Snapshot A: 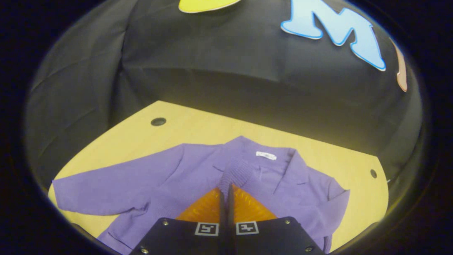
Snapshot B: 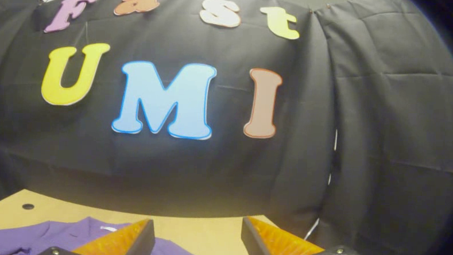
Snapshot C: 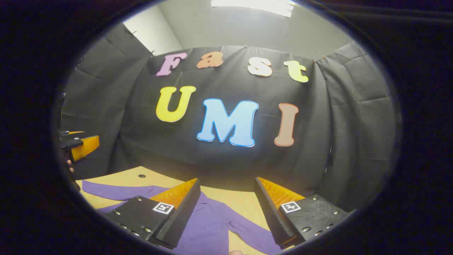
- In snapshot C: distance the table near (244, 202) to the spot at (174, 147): 55.9 centimeters
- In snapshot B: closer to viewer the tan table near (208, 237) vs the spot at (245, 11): The tan table near (208, 237)
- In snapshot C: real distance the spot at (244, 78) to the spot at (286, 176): 80.5 centimeters
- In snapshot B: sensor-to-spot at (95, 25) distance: 52.4 centimeters
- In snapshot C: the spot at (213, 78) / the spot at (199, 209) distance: 86.0 centimeters
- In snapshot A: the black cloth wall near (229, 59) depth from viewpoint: 34.8 centimeters
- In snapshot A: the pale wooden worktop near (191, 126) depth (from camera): 39.8 centimeters
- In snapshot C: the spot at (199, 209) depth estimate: 36.7 centimeters
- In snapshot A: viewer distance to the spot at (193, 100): 47.4 centimeters
